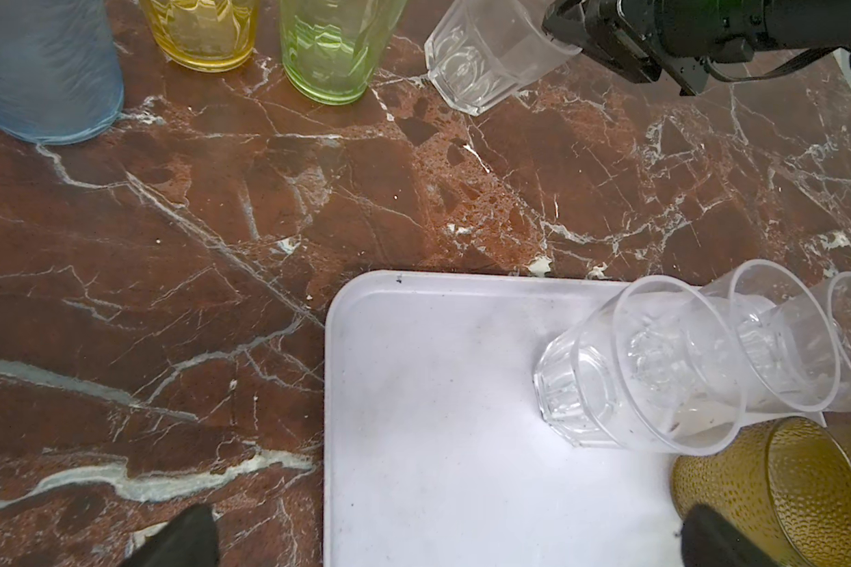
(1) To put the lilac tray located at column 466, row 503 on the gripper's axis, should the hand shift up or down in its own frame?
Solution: down
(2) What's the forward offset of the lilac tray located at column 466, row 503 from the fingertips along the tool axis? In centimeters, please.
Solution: 11.3
